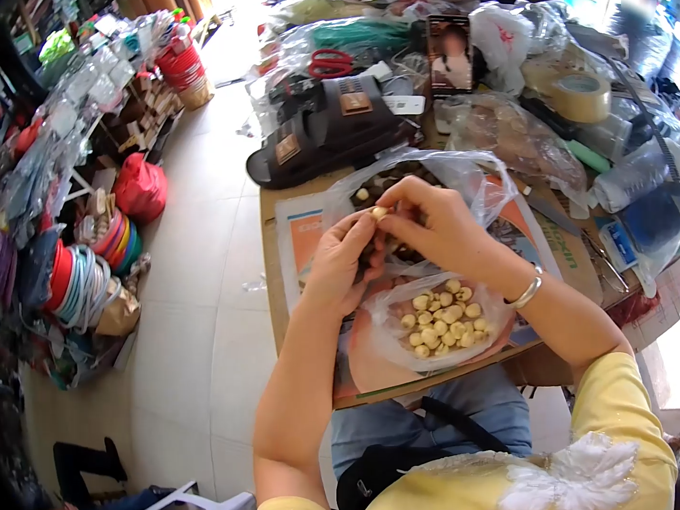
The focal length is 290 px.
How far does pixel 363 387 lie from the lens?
31.4cm

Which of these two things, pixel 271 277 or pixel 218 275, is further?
pixel 218 275

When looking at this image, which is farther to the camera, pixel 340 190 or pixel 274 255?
pixel 274 255

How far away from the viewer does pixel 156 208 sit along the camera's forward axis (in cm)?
145.3

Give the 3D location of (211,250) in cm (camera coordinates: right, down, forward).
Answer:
(-64.0, -1.6, 135.0)

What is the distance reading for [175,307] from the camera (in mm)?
1208

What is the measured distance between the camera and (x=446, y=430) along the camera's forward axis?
1.416ft

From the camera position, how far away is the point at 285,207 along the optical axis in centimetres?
41.9

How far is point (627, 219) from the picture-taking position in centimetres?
29.6

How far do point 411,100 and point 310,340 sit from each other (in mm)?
342

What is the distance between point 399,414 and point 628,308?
527mm

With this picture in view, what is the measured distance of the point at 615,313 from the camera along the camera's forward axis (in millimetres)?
380

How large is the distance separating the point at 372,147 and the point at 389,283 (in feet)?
0.671

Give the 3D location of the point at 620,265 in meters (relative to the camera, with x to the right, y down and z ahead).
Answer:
(0.417, 0.022, 0.287)

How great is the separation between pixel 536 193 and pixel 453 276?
0.204 metres

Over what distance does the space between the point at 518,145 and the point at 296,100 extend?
36.3 centimetres

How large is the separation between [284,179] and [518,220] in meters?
0.352

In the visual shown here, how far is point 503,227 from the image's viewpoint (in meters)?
0.348

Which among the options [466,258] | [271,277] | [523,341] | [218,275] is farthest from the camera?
[218,275]

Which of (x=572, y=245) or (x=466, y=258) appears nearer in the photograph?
(x=466, y=258)

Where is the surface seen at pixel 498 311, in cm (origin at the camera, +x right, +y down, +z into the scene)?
(17.1, 6.3, 28.1)

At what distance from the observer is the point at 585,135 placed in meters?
0.350

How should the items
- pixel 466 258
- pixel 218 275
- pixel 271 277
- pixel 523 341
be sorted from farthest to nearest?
pixel 218 275
pixel 271 277
pixel 523 341
pixel 466 258
